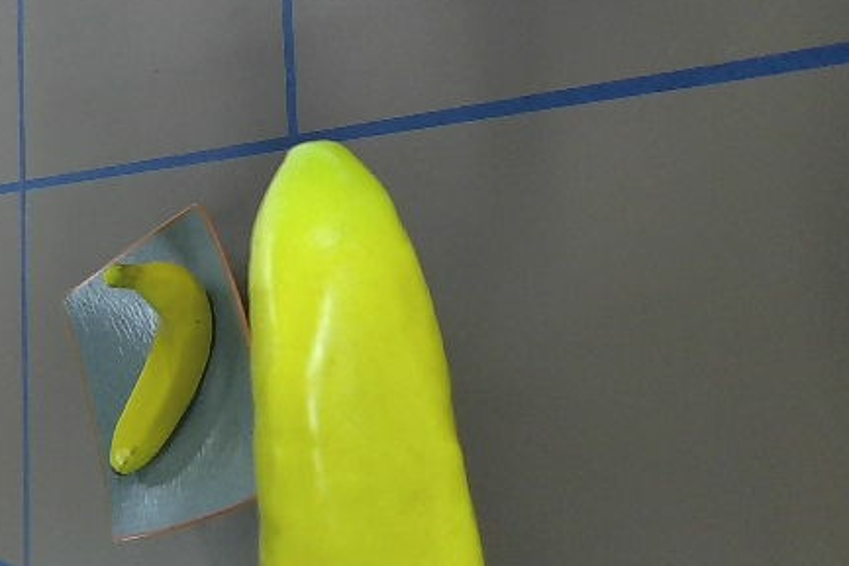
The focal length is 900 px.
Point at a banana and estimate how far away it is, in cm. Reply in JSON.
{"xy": [371, 555], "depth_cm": 13.6}
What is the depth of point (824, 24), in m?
0.430
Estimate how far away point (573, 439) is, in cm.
51.3
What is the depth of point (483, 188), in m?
0.560
